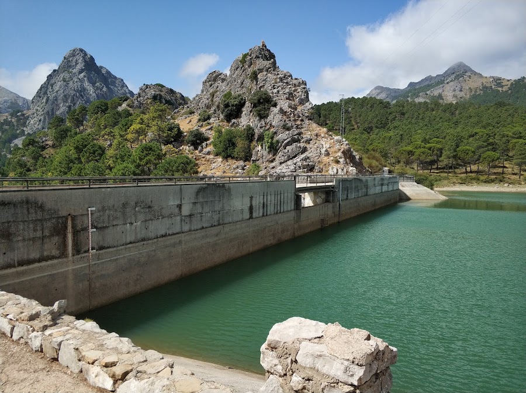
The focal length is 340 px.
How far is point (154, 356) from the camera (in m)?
7.023
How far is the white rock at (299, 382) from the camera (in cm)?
602.7
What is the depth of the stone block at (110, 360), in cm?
648.8
